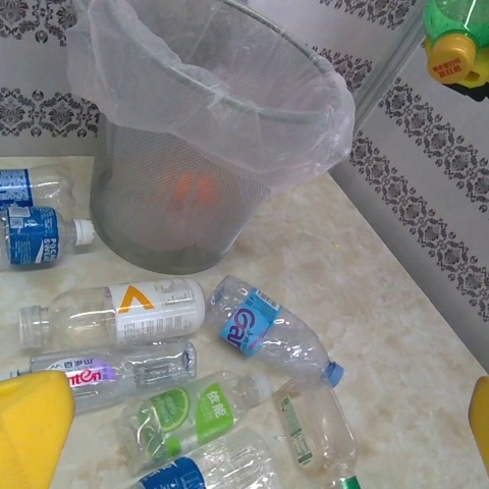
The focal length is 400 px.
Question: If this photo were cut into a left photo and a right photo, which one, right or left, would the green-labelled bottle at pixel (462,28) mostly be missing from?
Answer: left

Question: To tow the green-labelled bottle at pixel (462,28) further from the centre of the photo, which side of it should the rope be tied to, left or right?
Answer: right

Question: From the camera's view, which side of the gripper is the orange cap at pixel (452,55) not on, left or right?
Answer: left

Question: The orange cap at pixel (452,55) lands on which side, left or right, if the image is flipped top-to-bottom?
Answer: right

